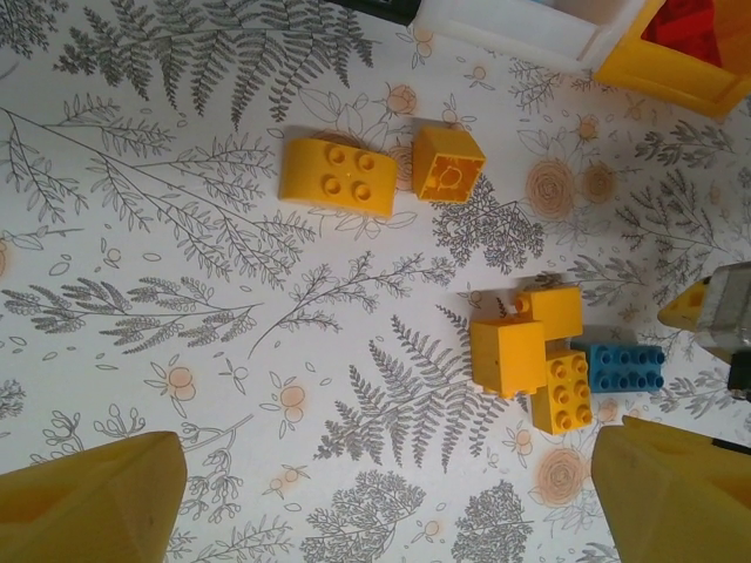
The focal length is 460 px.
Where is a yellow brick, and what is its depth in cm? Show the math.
Pixel: (326, 175)
Opposite edges: (283, 166), (395, 186)
Size in pixels = √((395 − 283)² + (186 − 166)²) = 114 px
Actual size ≈ 6.1 cm
Distance from the camera = focal length × actual size ÷ size in pixels = 460 × 6.1 ÷ 114 = 24.6 cm
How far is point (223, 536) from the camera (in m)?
0.24
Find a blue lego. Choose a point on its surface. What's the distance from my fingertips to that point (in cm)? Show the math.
Where the fingertips would meet: at (388, 449), depth ≈ 9.4 cm
Blue lego: at (618, 368), depth ≈ 30.1 cm
Forward = object depth − fingertip depth = 30.1 − 9.4 = 20.7 cm
Right of the fingertips ≈ 15.7 cm
Down from the fingertips ≈ 2.3 cm
Total distance = √(forward² + right² + down²) = √(20.7² + 15.7² + 2.3²) = 26.1 cm
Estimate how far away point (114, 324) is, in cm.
21.9
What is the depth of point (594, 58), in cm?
26.9
